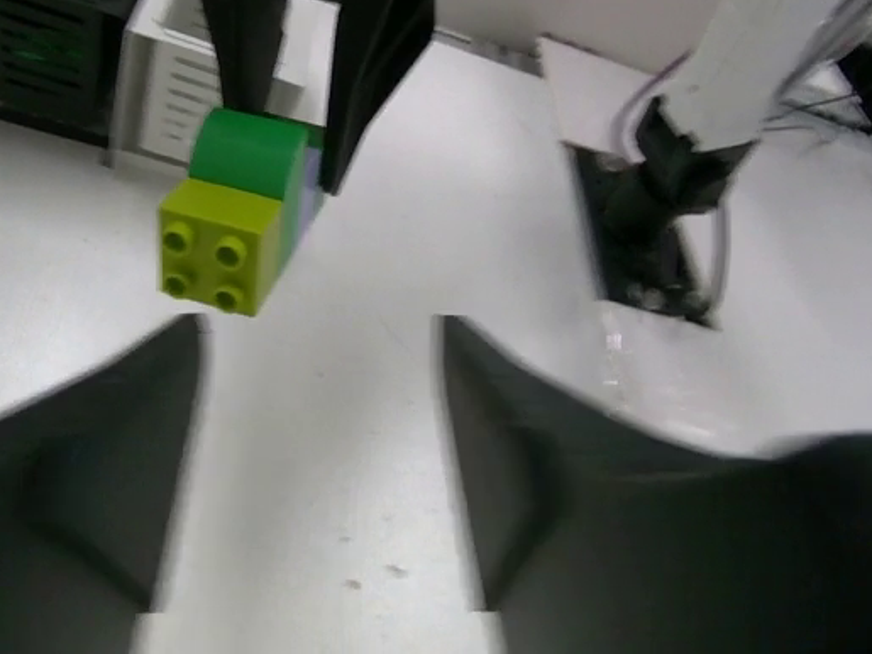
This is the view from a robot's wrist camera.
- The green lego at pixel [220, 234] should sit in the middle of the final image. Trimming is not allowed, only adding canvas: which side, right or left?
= left
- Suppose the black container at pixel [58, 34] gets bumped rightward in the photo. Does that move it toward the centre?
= yes
